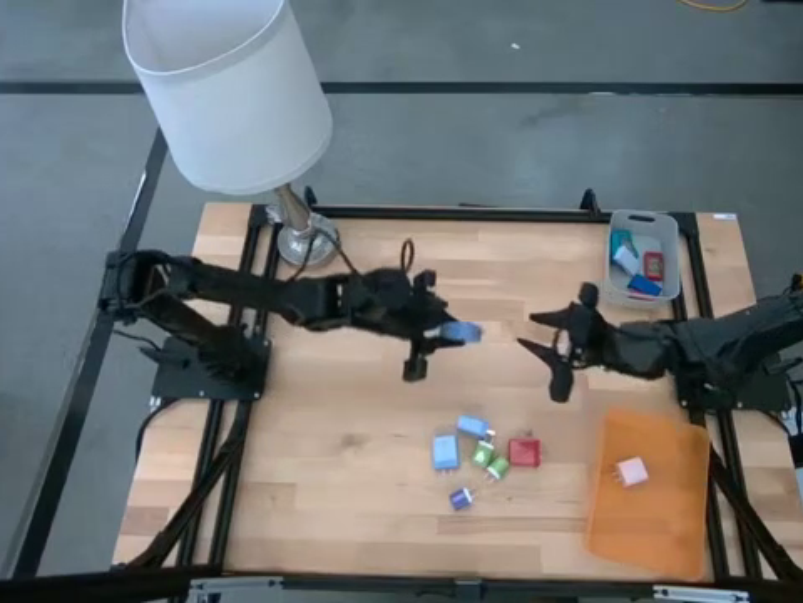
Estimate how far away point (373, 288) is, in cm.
74.2
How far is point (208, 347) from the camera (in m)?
0.878
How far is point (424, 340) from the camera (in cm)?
84.4
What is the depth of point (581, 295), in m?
0.829
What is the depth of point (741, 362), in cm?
88.1
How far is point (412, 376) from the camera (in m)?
0.822
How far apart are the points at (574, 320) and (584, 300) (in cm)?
7.3
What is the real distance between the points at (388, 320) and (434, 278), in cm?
10.8
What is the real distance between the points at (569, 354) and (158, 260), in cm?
59.6
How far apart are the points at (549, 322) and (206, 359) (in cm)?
57.8
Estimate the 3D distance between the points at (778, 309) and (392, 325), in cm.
54.3
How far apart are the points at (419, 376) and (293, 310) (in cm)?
21.0
